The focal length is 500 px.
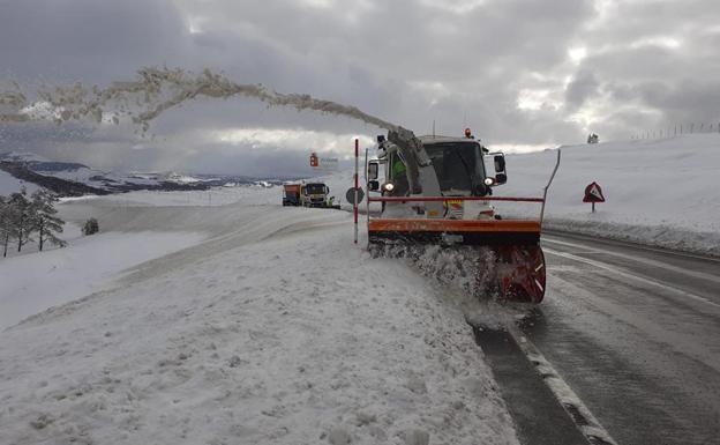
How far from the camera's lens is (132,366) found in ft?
12.0

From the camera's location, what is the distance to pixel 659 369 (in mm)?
4680

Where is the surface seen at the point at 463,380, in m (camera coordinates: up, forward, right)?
(-1.27, 4.00, 0.83)

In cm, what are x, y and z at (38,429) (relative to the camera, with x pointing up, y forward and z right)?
(-113, 272, -176)

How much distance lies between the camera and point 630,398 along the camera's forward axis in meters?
4.03

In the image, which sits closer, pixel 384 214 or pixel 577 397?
pixel 577 397

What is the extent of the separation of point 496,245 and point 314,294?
3287mm

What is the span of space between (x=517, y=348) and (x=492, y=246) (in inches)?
109

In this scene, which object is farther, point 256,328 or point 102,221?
point 102,221

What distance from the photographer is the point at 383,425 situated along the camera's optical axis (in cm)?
306

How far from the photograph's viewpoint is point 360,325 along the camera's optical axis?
4.95 meters

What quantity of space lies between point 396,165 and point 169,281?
16.6 ft

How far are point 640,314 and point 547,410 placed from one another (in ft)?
12.2

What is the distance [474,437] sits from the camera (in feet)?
10.4

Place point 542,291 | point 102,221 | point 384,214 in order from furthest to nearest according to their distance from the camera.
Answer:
point 102,221, point 384,214, point 542,291

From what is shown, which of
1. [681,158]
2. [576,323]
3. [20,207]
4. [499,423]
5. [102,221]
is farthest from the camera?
[102,221]

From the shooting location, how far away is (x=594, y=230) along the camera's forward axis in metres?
20.3

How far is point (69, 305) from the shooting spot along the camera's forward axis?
1062 cm

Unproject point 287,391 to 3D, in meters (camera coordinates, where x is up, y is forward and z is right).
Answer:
(-1.15, 3.39, -0.49)

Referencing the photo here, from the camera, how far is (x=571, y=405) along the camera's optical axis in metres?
3.88

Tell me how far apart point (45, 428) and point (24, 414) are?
0.26 meters

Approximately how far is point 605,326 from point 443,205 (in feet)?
12.6

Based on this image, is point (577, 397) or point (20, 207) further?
point (20, 207)
